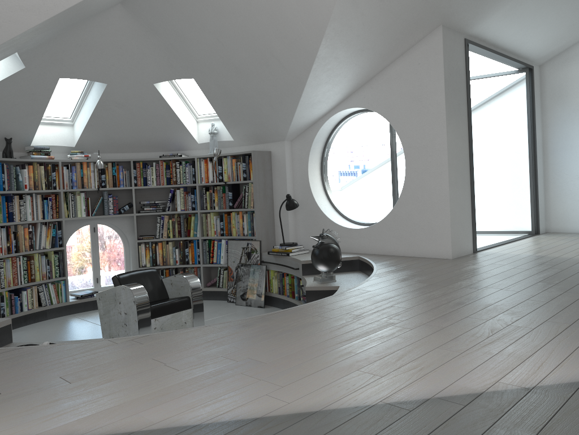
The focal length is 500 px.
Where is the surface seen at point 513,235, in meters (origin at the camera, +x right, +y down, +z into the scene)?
(3.21, 0.48, 7.18)

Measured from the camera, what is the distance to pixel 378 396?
193 centimetres

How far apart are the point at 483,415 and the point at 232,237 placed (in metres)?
5.42

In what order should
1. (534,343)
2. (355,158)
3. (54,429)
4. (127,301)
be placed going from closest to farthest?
(54,429)
(534,343)
(127,301)
(355,158)

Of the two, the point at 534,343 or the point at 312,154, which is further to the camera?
the point at 312,154

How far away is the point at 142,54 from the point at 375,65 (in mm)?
2701

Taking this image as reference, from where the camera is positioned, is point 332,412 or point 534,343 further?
point 534,343

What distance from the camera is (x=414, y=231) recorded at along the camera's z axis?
5.57 m

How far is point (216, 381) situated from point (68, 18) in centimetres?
331

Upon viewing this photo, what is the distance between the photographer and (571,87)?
7.11 m

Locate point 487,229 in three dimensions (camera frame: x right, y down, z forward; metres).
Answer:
(10.92, 1.47, 27.70)

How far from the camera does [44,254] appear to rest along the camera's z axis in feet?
21.8

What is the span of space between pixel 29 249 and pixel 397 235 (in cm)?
453

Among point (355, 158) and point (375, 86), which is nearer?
point (375, 86)

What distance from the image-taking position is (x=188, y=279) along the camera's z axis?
5308 mm

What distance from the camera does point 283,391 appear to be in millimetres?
2015

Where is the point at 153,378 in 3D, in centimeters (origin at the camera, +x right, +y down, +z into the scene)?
(-61, 78, 224)

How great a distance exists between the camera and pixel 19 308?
6.13 meters

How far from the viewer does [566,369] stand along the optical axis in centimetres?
211

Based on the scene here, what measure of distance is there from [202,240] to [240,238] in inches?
25.6

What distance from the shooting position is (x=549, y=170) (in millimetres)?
7364

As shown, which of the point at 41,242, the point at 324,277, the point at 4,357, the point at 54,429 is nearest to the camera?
the point at 54,429

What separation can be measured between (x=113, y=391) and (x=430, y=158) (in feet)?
13.7
